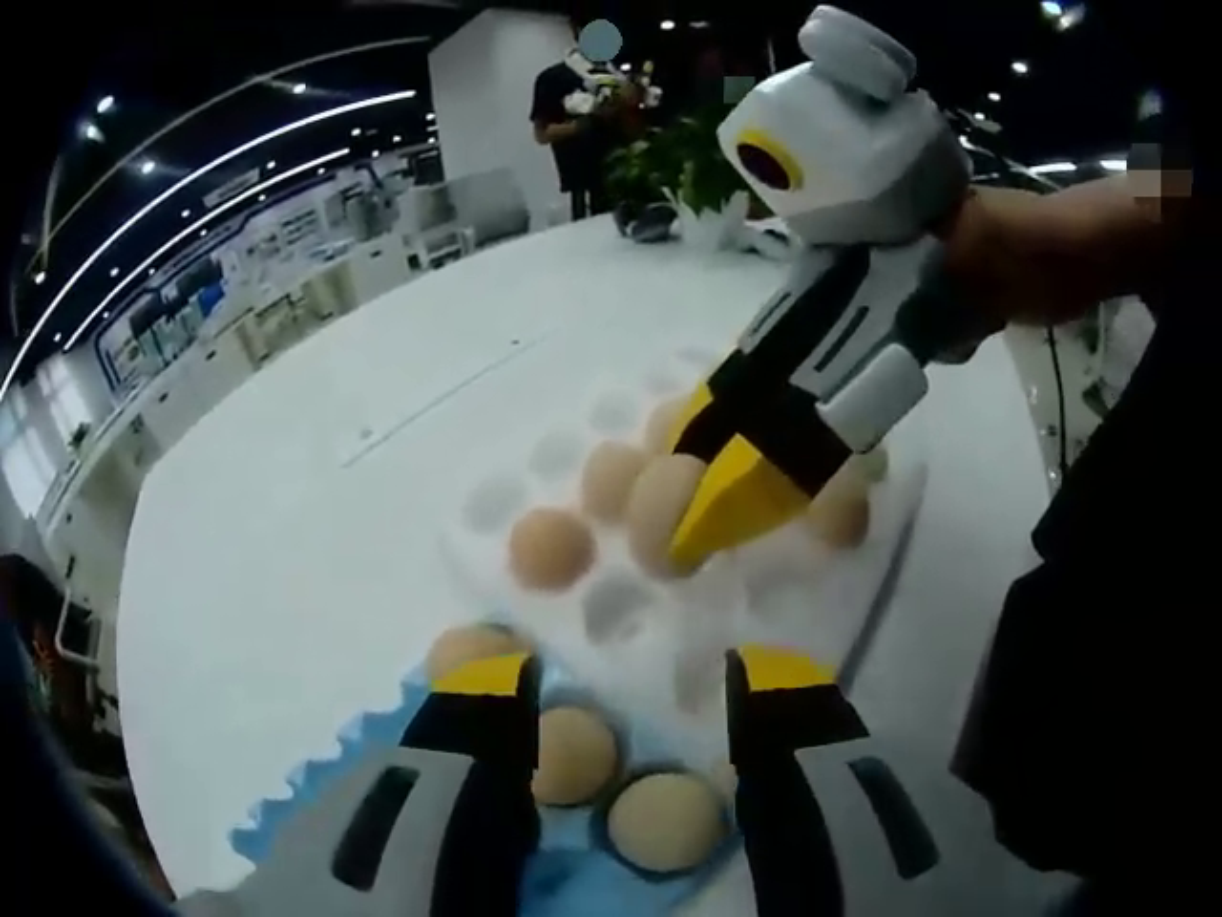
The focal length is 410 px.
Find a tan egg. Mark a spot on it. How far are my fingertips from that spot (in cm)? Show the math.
Where the fingertips would meet: pixel (616, 622), depth ~ 12.4 cm
Tan egg: pixel (554, 549), depth ~ 18.3 cm
Ahead = object depth - fingertip depth = 18.3 - 12.4 = 5.9 cm
Right of the fingertips ~ -2.9 cm
Down from the fingertips ~ -1.2 cm
Straight-line distance = sqrt(ahead**2 + right**2 + down**2) = sqrt(5.9**2 + (-2.9)**2 + (-1.2)**2) = 6.7 cm
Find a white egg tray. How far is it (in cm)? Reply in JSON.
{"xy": [646, 640], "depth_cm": 16.1}
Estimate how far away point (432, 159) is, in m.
3.70
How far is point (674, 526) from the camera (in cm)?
14.1
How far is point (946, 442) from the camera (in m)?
0.27
